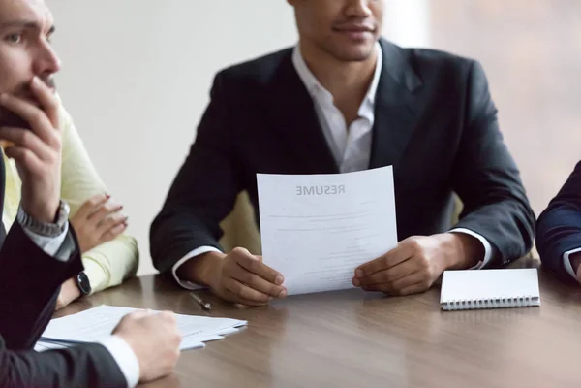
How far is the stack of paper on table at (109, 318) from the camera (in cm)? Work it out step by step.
Edges: (46, 327), (244, 327)
Physical span across the view ≈ 30.0 cm
Span in the image = 244 − 46 = 198 px
Focal length ≈ 1560 px
Depth = focal length × physical span / span in the image = 1560 × 30.0 / 198 = 236.4 cm
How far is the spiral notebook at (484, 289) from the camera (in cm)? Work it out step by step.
Edges: (440, 291), (539, 286)
Physical span across the view ≈ 15.4 cm
Span in the image = √((539 − 440)² + (291 − 286)²) = 99 px
Depth = focal length × physical span / span in the image = 1560 × 15.4 / 99 = 242.7 cm
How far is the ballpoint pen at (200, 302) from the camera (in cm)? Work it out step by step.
Edges: (189, 294), (211, 309)
Physical span across the view ≈ 4.2 cm
Span in the image = √((211 − 189)² + (309 − 294)²) = 27 px
Depth = focal length × physical span / span in the image = 1560 × 4.2 / 27 = 242.7 cm
